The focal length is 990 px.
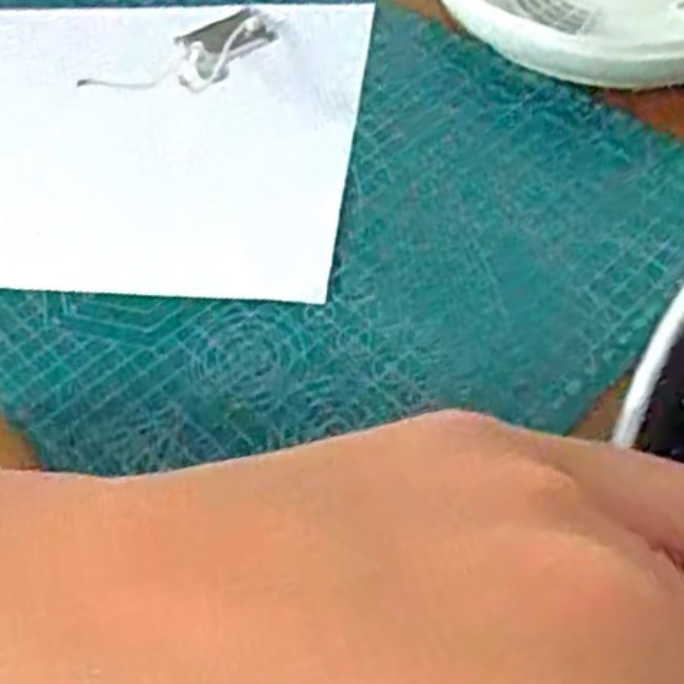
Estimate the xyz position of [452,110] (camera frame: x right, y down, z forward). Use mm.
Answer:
(53, -111, 469)

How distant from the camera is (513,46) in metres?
0.448

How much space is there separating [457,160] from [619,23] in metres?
0.124

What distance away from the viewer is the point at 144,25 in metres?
0.535

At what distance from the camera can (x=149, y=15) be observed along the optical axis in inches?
21.08

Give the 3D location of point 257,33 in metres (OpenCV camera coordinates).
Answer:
(-0.044, -0.162, 0.508)

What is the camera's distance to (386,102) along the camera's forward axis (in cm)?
47.1

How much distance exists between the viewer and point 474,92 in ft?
1.557

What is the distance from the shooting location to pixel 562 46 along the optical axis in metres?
0.446

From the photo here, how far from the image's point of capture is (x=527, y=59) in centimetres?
45.6

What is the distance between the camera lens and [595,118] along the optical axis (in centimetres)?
46.5

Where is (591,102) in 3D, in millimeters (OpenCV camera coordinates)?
(117, -113, 466)

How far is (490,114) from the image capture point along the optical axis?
18.35 inches
